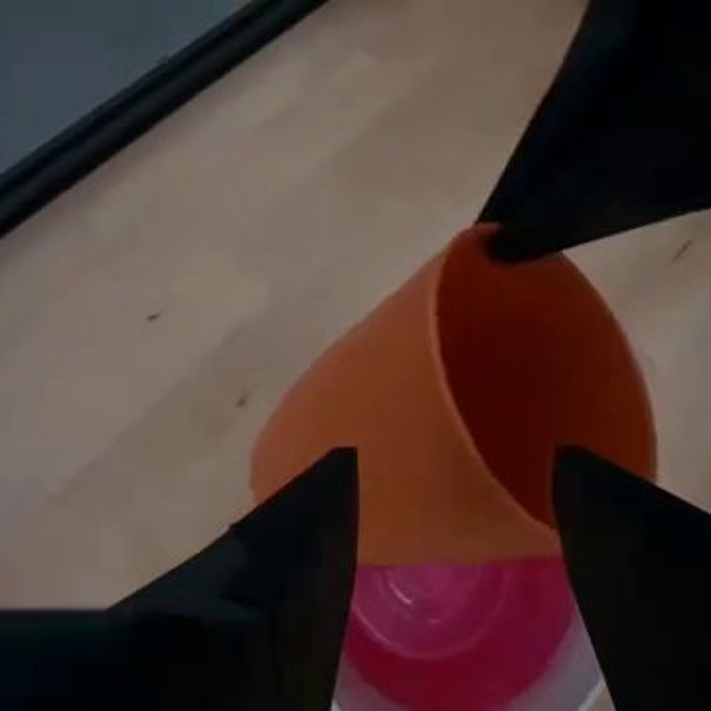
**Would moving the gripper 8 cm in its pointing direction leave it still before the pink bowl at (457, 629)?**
Yep.

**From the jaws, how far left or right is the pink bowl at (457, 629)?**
My estimate is 2.1 cm to the right.

